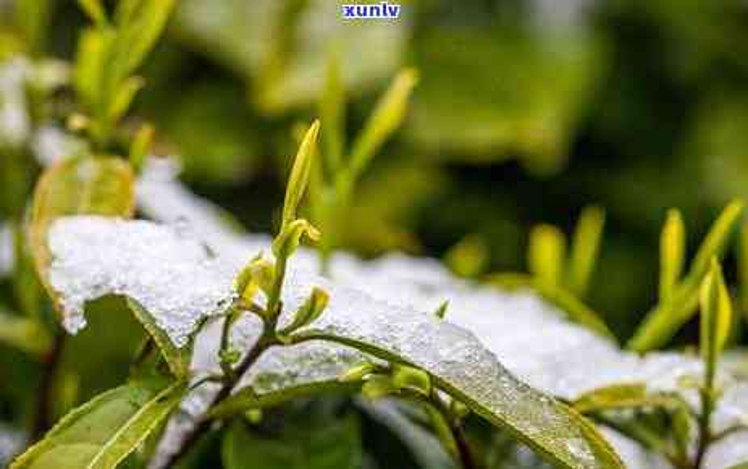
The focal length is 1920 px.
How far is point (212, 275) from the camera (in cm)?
47.5
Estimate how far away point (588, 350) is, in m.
0.552
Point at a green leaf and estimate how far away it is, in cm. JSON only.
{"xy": [278, 397], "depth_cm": 46.7}
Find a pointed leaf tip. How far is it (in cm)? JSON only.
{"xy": [299, 173], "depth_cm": 44.6}
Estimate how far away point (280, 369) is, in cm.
48.3
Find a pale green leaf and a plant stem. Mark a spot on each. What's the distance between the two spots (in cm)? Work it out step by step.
Pale green leaf: at (78, 199), depth ~ 53.9 cm
Plant stem: at (47, 387), depth ~ 54.5 cm
Difference across the image ~ 5.4 cm
Depth difference = 54.5 - 53.9 = 0.6 cm
Straight-line distance = sqrt(difference across the image**2 + depth difference**2) = sqrt(5.4**2 + 0.6**2) = 5.4 cm
